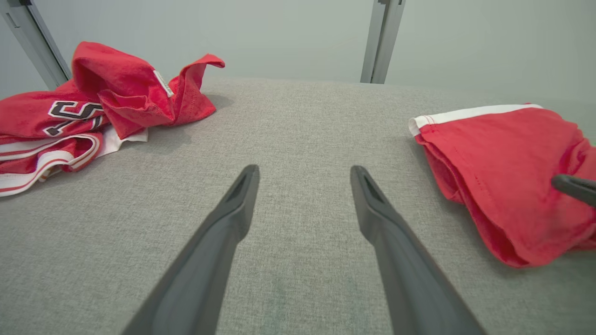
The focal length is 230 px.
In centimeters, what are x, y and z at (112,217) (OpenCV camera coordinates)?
(-15.8, 4.8, 18.7)

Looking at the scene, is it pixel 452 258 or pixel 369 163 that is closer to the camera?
pixel 452 258

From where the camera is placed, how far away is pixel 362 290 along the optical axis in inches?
5.89

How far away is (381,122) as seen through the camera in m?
0.288

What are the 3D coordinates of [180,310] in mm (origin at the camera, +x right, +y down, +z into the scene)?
(-28, 35, 52)

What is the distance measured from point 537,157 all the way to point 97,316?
353 millimetres

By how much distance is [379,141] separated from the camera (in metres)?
0.257

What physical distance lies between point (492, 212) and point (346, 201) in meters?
0.105

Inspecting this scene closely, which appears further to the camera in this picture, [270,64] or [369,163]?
[270,64]

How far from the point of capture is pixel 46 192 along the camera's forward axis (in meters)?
0.207

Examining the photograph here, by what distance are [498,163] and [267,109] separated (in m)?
0.255

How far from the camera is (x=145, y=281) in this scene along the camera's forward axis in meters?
0.153

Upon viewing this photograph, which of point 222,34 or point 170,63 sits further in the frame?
point 170,63

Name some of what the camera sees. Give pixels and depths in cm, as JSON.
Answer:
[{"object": "garment", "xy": [502, 157], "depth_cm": 18.5}]

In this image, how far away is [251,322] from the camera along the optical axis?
0.454ft

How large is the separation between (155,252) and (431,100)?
0.394 m

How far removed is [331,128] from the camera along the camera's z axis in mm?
276

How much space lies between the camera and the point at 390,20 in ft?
1.942
